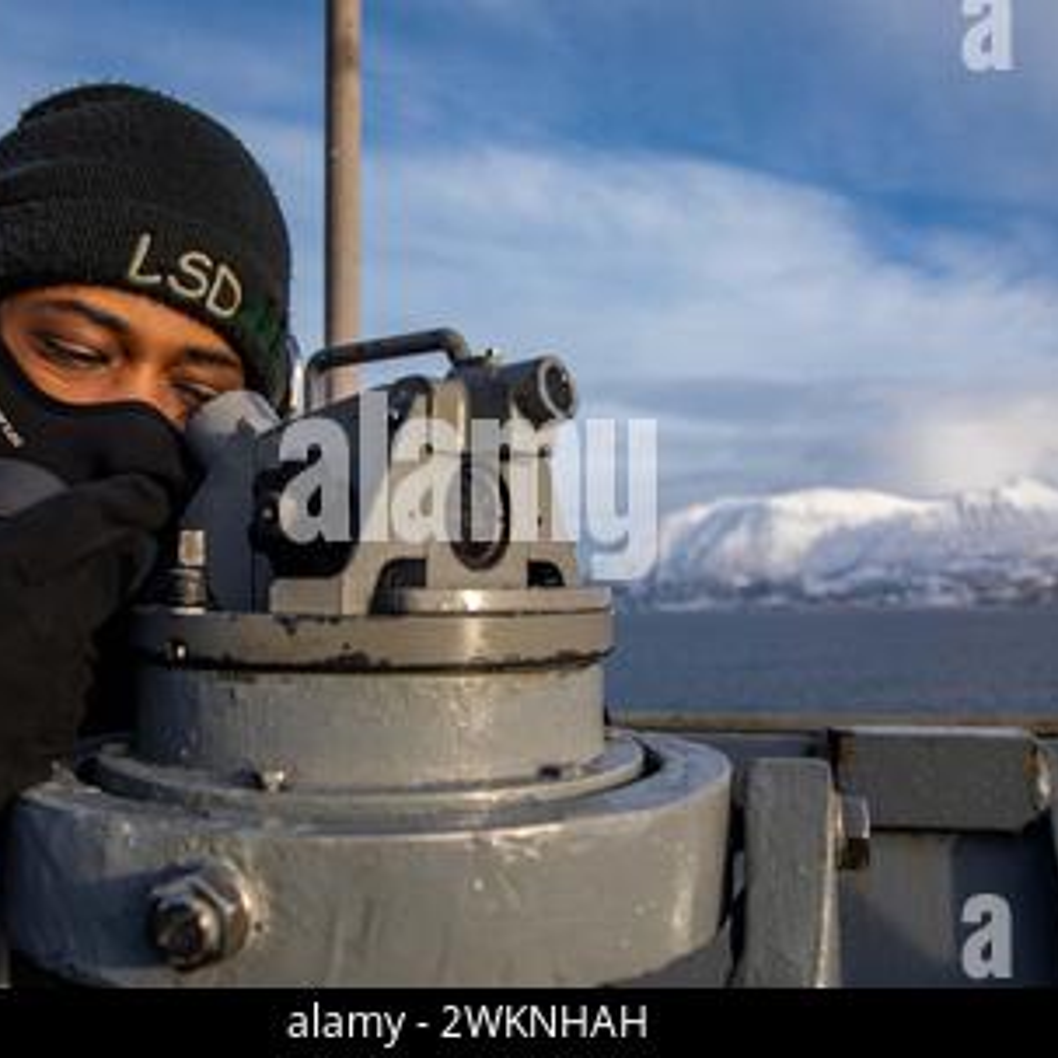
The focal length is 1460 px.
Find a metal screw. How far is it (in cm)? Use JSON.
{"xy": [200, 916], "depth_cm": 59.2}
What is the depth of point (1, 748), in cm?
64.8
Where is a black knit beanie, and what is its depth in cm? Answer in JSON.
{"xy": [127, 218], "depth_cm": 96.7}
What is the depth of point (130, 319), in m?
0.93
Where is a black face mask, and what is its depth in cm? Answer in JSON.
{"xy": [57, 424], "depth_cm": 86.4}
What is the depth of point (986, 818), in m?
0.92
